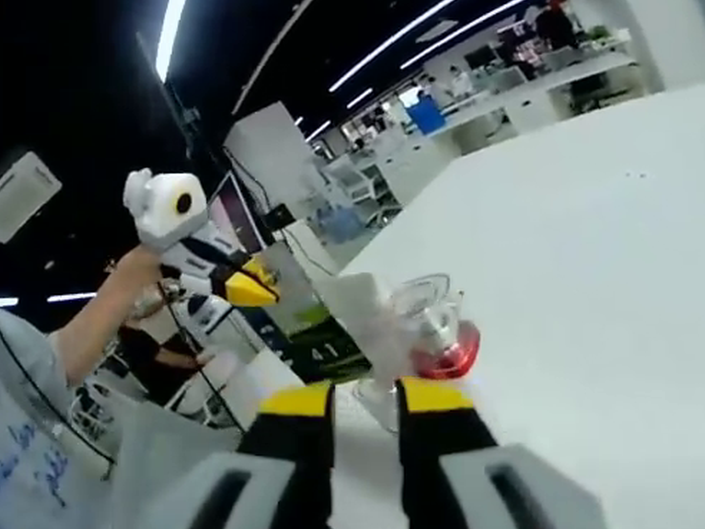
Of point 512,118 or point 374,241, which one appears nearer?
point 374,241

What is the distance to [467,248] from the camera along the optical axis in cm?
50.3

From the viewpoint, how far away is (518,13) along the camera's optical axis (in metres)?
3.06

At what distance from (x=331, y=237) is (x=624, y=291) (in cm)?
375.6

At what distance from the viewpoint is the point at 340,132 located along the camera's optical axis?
5338 mm

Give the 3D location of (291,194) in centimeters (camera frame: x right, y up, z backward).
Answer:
(-94.0, 106.7, -447.3)

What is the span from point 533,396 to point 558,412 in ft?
0.10

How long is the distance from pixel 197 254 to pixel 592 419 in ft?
1.32

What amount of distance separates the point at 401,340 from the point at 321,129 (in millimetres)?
5835

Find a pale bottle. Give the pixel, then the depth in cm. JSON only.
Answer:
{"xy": [367, 314], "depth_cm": 18.6}

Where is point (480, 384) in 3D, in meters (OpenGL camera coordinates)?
(0.125, -0.121, -0.263)

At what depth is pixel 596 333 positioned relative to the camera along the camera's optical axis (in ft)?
0.69

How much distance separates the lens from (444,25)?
3.98 m

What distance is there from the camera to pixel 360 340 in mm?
206

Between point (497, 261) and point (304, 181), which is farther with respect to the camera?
point (304, 181)

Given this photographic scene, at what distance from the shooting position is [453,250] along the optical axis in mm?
533

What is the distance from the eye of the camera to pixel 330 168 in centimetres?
381.8

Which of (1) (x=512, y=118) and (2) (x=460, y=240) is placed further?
(1) (x=512, y=118)
